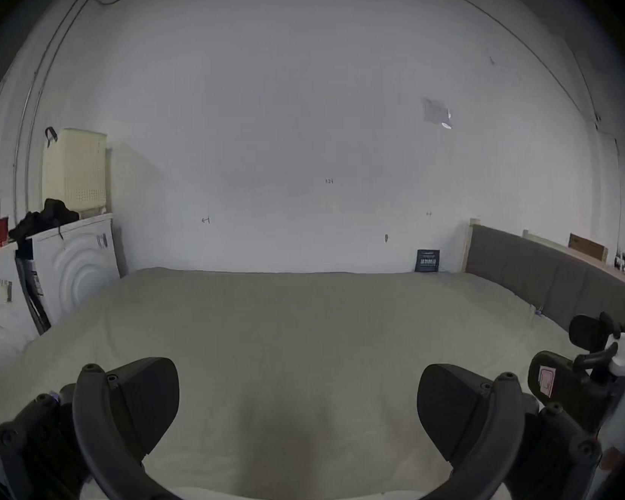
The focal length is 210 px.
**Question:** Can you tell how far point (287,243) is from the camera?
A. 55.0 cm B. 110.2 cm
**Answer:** B

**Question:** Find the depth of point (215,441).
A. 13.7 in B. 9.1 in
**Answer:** B

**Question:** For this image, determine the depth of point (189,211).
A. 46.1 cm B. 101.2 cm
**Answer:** B

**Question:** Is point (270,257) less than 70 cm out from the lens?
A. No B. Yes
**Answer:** A

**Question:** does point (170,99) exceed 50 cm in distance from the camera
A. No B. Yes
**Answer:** B

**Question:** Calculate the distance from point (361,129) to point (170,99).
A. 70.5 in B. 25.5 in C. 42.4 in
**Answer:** C

